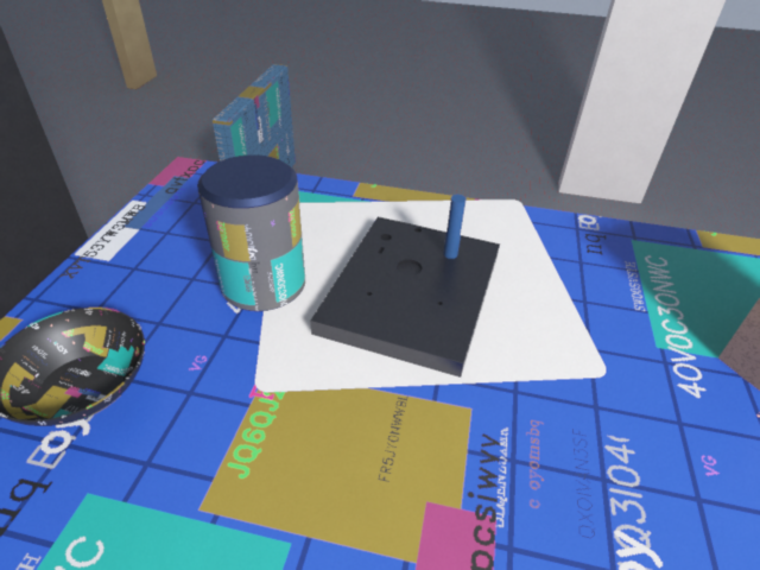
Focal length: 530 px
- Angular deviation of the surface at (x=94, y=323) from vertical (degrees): 32
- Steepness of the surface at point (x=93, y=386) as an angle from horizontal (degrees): 0
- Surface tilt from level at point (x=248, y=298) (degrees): 90
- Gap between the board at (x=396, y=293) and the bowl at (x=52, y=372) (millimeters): 119
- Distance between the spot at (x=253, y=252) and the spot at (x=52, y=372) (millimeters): 170
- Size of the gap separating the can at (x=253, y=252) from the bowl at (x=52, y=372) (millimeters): 73
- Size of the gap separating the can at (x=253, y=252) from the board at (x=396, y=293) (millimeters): 27
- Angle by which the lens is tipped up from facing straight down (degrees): 49
